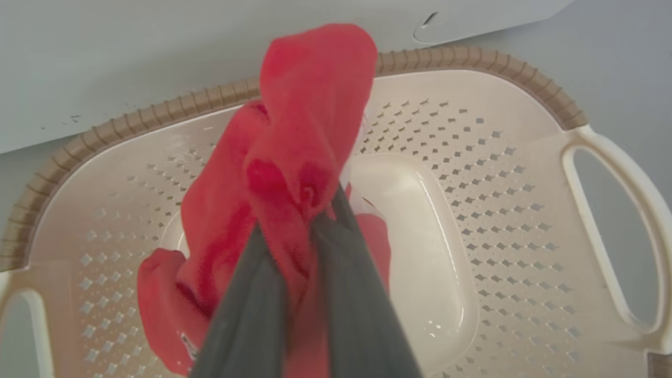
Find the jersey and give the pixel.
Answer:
[317, 88]

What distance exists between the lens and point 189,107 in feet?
0.632

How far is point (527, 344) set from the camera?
290mm

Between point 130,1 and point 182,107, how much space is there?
0.057 metres

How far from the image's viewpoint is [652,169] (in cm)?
37.9

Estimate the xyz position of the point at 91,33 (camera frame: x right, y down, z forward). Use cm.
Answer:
(-12.9, -8.2, 17.8)

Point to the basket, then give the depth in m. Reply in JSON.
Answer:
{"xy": [494, 207], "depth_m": 0.306}

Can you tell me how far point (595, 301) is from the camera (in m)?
0.238

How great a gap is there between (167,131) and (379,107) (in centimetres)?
13.2

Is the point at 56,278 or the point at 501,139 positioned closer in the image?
the point at 56,278

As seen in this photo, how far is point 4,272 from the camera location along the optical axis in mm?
151

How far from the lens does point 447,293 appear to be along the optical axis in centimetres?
34.4

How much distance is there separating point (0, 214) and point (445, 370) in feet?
1.367

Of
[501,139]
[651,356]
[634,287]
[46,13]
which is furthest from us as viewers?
[634,287]

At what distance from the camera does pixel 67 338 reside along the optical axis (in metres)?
0.175

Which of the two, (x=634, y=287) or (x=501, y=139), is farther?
(x=634, y=287)

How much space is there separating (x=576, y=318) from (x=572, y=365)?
30 millimetres

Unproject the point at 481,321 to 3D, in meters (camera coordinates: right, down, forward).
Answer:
(0.125, 0.114, 0.336)

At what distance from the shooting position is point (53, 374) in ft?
0.536
